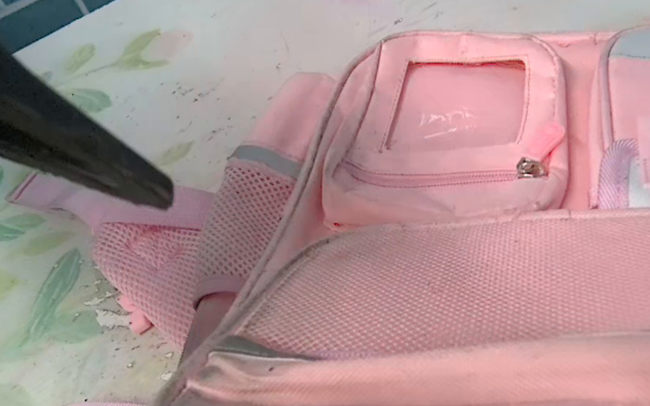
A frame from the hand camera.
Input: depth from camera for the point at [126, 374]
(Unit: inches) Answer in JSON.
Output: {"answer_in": 12.4}
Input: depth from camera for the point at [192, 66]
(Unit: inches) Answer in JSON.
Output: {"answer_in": 19.9}
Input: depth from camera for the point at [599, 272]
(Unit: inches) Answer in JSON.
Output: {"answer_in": 6.2}
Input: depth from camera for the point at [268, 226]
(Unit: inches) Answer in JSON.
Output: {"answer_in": 9.8}
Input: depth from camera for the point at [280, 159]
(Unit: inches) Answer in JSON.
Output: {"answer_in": 11.4}
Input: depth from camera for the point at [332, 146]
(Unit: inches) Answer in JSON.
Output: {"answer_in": 11.3}
